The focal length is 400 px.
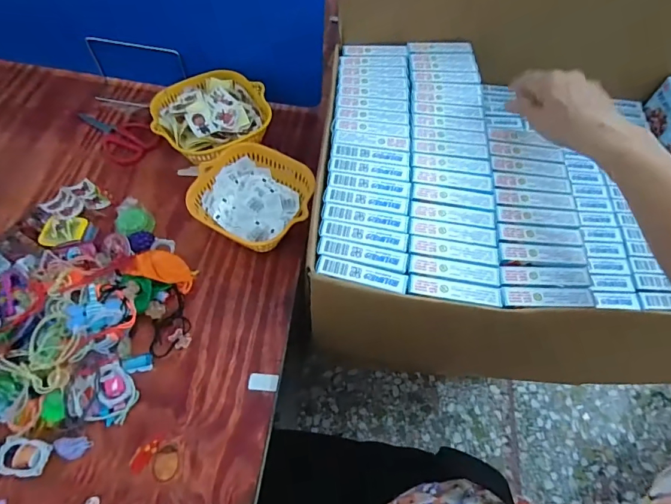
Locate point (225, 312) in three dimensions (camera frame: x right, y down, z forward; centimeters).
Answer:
(-13.2, 7.2, 49.0)

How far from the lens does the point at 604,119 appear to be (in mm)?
368

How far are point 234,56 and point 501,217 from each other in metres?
0.838

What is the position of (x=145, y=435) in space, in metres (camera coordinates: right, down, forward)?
(-0.193, 0.187, 0.418)

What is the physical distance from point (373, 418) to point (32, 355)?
79.6cm

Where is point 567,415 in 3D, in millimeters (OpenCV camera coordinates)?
(595, 416, 1044)

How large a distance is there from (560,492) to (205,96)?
44.60 inches

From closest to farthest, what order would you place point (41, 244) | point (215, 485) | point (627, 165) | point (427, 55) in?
point (627, 165)
point (215, 485)
point (41, 244)
point (427, 55)

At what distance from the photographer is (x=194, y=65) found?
3.223ft

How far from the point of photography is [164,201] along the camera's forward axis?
22.05 inches

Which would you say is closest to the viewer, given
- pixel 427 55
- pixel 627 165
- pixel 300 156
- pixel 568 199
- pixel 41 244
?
pixel 627 165

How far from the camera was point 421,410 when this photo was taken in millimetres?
1041

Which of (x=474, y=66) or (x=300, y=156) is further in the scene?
(x=300, y=156)

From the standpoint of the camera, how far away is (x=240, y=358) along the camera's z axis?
0.463 m

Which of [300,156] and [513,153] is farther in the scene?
[300,156]

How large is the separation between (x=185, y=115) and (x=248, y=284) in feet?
0.836

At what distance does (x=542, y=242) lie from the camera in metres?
0.424

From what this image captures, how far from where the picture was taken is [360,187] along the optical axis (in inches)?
17.55

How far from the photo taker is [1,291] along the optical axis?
1.507 ft

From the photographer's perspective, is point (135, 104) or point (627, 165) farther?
point (135, 104)

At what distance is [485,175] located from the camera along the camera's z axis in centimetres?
45.5

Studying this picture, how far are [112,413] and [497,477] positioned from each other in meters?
0.382

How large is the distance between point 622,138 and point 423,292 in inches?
8.74
